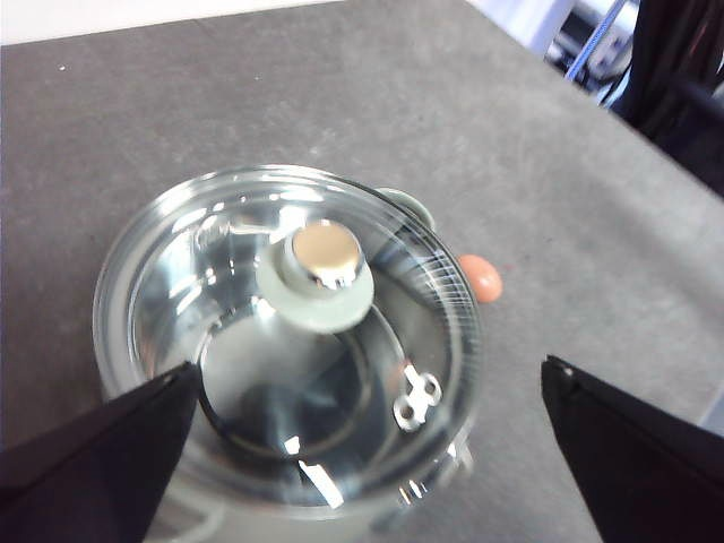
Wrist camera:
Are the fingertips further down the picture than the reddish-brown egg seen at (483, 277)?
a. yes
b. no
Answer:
a
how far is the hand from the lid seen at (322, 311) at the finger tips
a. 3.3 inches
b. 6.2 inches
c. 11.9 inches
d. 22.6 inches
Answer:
b
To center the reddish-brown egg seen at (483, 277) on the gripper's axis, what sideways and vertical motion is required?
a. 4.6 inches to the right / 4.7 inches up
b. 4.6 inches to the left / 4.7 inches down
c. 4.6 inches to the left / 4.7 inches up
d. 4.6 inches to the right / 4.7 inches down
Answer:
d
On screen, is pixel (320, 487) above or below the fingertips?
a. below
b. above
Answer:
a
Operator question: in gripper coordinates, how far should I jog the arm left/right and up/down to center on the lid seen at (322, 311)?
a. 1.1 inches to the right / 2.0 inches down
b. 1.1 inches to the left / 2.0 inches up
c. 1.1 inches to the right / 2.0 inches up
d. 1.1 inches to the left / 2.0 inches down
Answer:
d
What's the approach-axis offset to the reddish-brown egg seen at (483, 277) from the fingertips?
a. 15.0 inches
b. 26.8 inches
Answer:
a
